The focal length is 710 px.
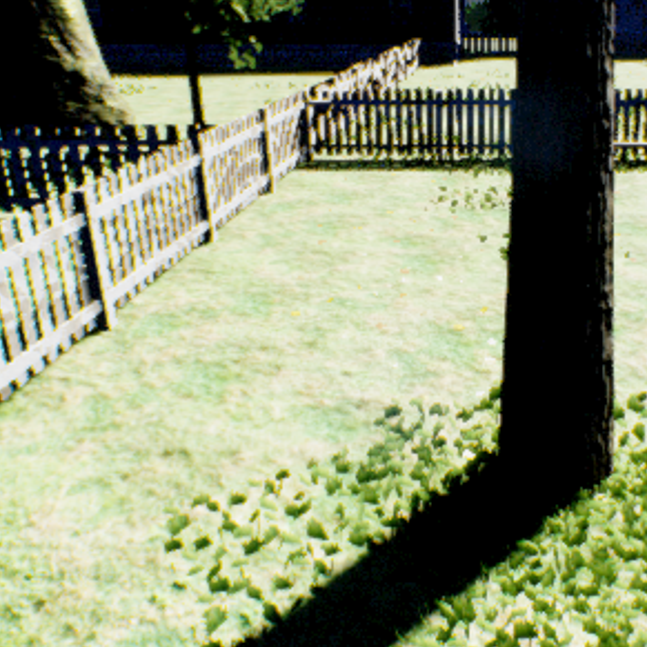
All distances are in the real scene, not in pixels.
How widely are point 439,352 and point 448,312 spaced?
0.83 metres

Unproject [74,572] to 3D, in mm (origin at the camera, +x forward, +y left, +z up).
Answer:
(4203, 1223, -1255)

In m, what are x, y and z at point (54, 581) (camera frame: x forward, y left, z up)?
(4.17, 1.30, -1.28)

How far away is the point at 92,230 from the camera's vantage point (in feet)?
21.8

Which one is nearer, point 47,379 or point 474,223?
point 47,379

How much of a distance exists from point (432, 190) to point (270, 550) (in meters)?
7.88

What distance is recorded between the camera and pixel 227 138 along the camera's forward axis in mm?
9749

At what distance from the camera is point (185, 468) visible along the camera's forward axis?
4.93 m

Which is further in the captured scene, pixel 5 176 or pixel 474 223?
pixel 5 176

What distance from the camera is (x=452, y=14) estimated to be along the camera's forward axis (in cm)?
3160

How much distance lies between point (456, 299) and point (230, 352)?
2210 millimetres

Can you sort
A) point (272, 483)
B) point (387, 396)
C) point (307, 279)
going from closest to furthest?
point (272, 483) → point (387, 396) → point (307, 279)

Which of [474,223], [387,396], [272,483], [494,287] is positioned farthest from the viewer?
[474,223]

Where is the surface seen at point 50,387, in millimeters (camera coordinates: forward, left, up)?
(6134, 2021, -448)

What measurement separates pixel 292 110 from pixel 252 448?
340 inches

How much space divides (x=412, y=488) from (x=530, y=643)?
1.30 metres

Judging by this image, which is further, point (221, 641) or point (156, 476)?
point (156, 476)

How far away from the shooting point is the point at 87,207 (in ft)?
21.6

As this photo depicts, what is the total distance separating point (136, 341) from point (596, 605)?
15.1 feet

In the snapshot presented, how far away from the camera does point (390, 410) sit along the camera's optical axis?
5.16 meters

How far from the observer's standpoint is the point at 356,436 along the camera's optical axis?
5.00 metres

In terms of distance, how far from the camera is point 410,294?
23.6 ft

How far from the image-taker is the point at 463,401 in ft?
17.2
